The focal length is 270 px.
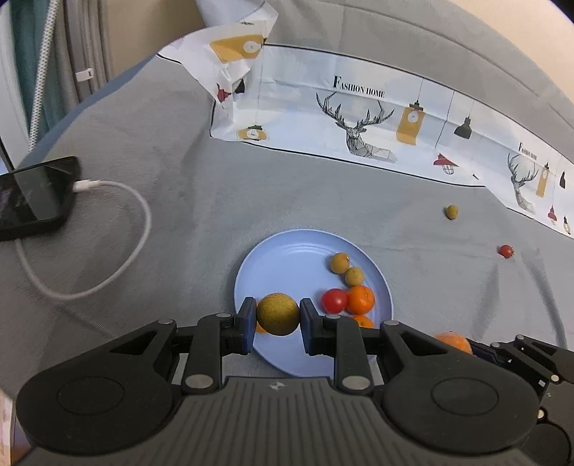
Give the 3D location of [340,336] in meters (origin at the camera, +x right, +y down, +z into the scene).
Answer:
(0.021, 0.033, 0.086)

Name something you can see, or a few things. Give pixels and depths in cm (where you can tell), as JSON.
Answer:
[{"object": "round yellow-brown fruit", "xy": [278, 314], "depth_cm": 12.6}, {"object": "dark phone", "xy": [32, 197]}, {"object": "white cable", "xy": [147, 220]}]

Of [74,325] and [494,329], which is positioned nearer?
[74,325]

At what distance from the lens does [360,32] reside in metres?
0.424

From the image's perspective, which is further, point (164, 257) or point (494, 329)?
point (494, 329)

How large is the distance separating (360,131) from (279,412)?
63.0cm

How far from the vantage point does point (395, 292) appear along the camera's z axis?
0.346 m

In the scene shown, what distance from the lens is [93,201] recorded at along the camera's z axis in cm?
17.7

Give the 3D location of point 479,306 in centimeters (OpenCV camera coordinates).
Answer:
(33.1, 11.1, 34.2)

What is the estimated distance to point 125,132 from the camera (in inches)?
9.13

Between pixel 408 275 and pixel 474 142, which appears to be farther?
pixel 474 142

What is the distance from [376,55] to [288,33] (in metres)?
0.197

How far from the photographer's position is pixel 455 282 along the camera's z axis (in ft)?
1.212

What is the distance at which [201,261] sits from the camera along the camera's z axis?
0.325 metres

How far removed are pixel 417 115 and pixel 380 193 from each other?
0.274m

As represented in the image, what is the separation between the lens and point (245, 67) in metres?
0.469

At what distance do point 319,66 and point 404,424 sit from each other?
24.01 inches

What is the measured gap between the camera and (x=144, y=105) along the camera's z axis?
0.267m
